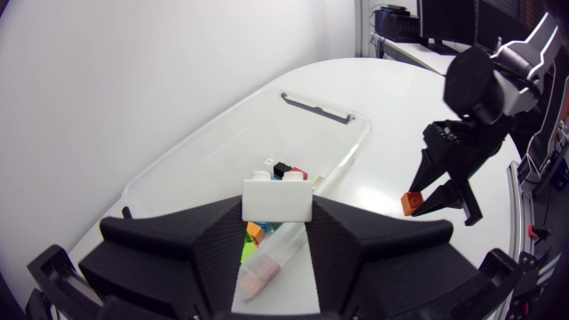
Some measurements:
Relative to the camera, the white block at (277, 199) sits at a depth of 3.7 in.
